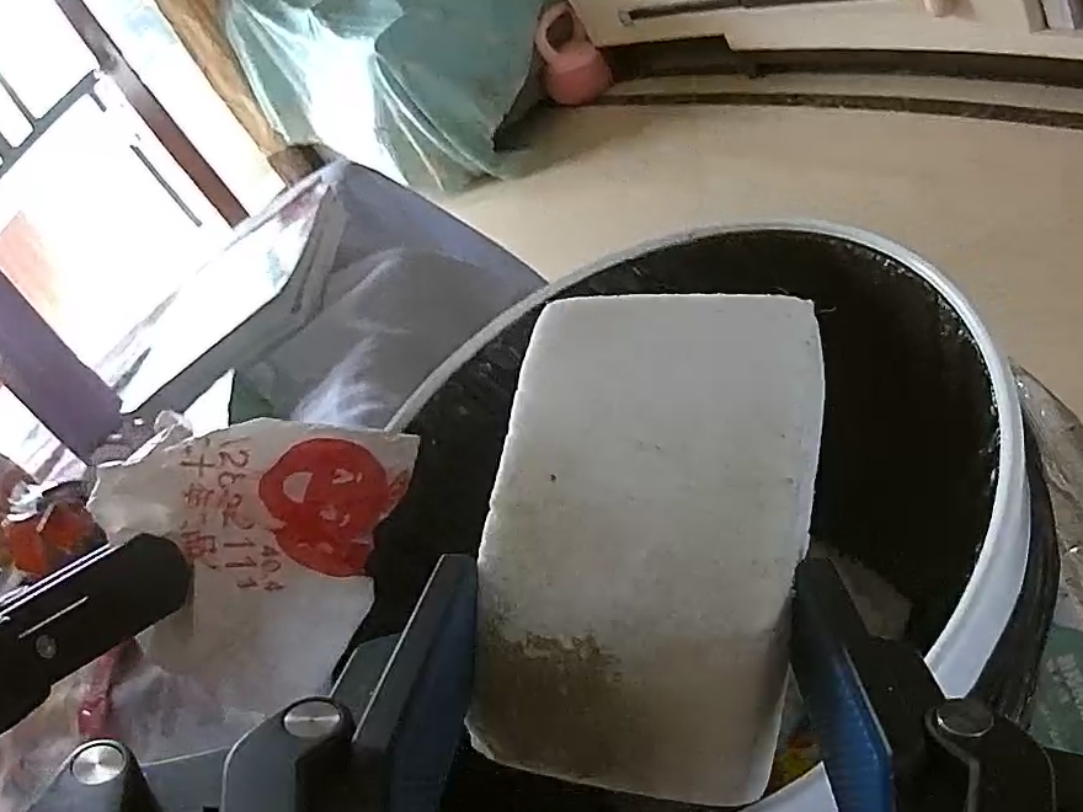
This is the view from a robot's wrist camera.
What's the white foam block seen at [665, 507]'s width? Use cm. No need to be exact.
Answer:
5 centimetres
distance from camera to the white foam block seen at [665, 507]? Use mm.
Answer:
104 millimetres
